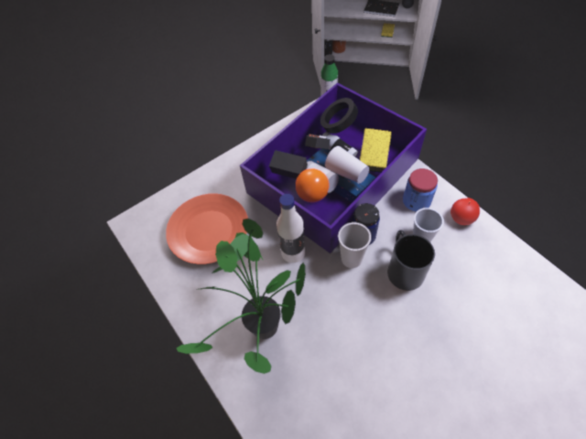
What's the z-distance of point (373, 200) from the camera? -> In camera coordinates, point (373, 200) has a depth of 1.113 m.
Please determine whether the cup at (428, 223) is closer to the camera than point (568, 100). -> yes
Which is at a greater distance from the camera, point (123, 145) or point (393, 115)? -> Of point (123, 145) and point (393, 115), the one sitting further away is point (123, 145).
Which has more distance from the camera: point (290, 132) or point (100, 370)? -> In terms of distance to the camera, between point (100, 370) and point (290, 132) the larger belongs to point (100, 370).
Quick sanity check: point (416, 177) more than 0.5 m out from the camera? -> yes
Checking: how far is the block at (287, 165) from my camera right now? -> The distance between the lens and the block at (287, 165) is 1.090 m.
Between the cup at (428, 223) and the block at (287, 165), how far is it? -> The estimated distance from the cup at (428, 223) to the block at (287, 165) is 0.381 m.
